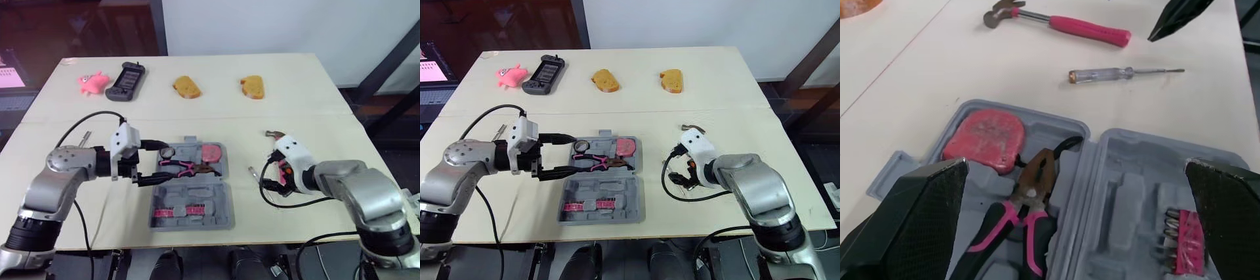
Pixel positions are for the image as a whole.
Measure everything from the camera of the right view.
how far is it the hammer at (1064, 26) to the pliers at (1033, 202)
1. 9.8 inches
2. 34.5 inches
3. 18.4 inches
1

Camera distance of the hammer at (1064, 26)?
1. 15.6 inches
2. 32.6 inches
1

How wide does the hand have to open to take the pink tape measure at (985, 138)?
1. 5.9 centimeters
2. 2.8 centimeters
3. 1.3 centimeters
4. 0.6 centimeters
1

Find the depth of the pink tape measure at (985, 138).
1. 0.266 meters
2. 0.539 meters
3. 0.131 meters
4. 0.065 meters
1

